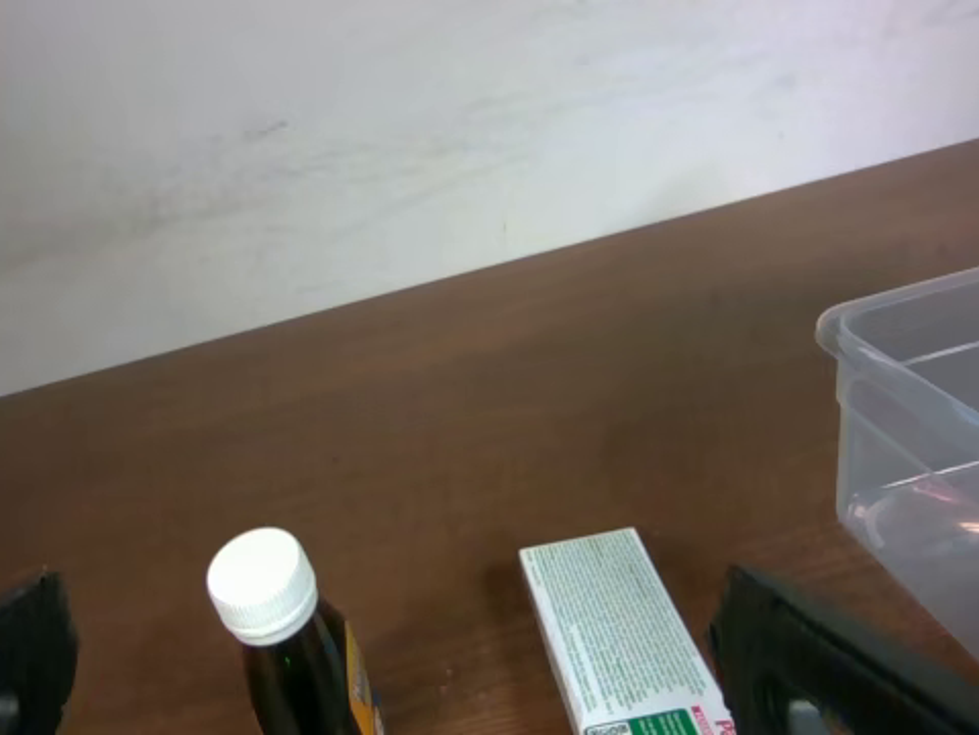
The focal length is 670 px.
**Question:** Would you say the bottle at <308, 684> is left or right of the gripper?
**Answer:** left

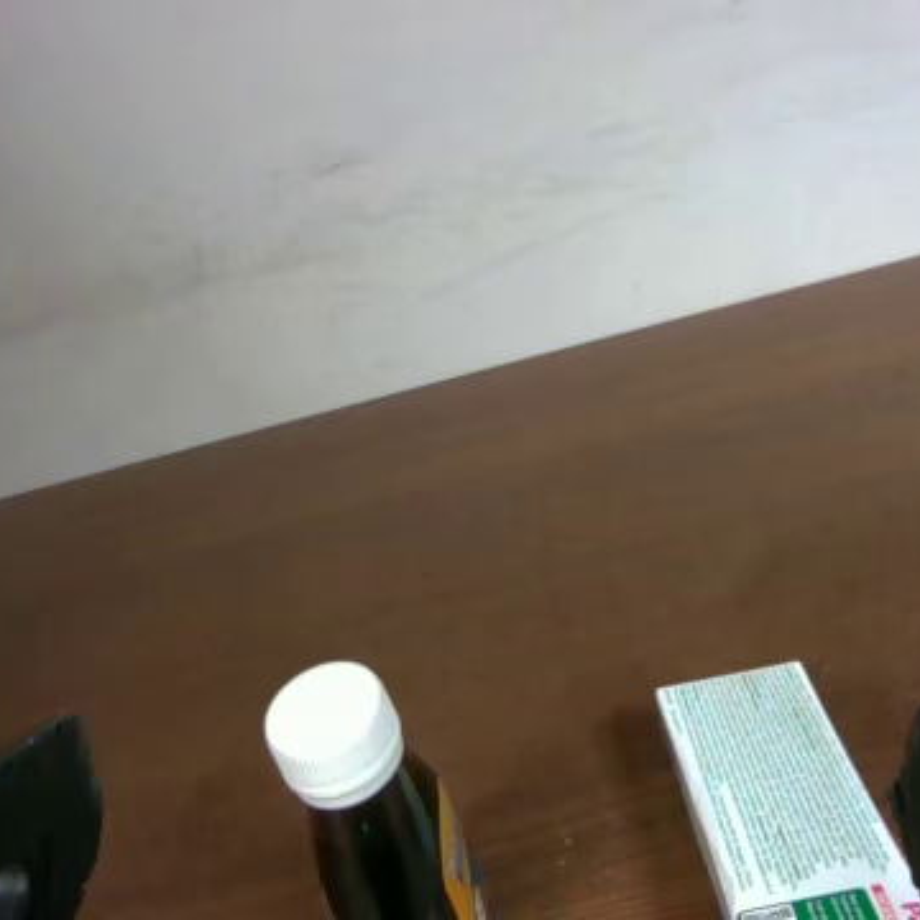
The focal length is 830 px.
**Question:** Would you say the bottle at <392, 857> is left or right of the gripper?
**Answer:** left

